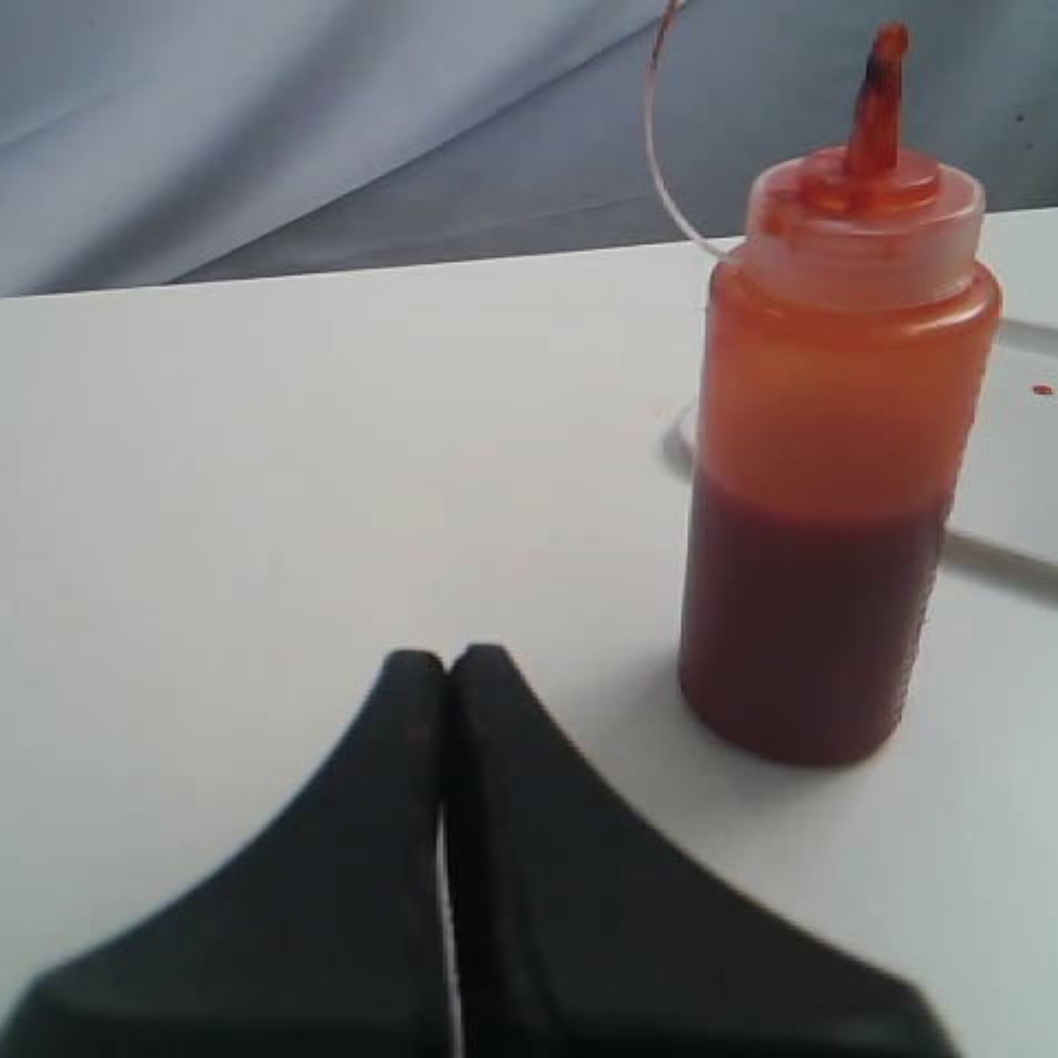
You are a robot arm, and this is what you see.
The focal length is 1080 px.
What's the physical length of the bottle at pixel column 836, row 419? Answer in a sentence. Judging from the image, the bottle at pixel column 836, row 419 is about 19.4 cm long.
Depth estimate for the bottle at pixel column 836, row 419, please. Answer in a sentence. The distance between the lens and the bottle at pixel column 836, row 419 is 27.8 cm.
